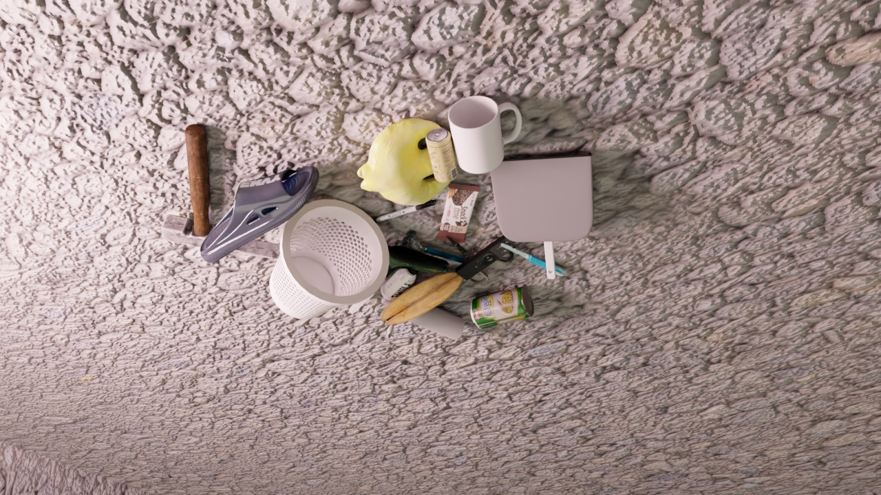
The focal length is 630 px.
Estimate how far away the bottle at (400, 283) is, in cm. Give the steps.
Opposite edges: (381, 297), (415, 272)
True span parallel to the image plane ~ 8.6 cm
Span in the image = sqrt((415 - 381)**2 + (297 - 272)**2) = 42 px
Depth = focal length * true span / span in the image = 630 * 8.6 / 42 = 129.0 cm
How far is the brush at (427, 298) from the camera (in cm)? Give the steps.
Opposite edges: (383, 321), (460, 275)
True span parallel to the image plane ~ 18.4 cm
Span in the image = sqrt((460 - 383)**2 + (321 - 275)**2) = 90 px
Depth = focal length * true span / span in the image = 630 * 18.4 / 90 = 128.8 cm
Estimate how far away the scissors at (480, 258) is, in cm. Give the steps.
Opposite edges: (461, 277), (514, 242)
True span parallel to the image plane ~ 12.5 cm
Span in the image = sqrt((514 - 461)**2 + (277 - 242)**2) = 64 px
Depth = focal length * true span / span in the image = 630 * 12.5 / 64 = 123.0 cm
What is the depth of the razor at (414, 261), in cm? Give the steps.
Opposite edges: (389, 260), (448, 261)
True span parallel to the image plane ~ 11.4 cm
Span in the image = sqrt((448 - 389)**2 + (261 - 260)**2) = 59 px
Depth = focal length * true span / span in the image = 630 * 11.4 / 59 = 121.7 cm
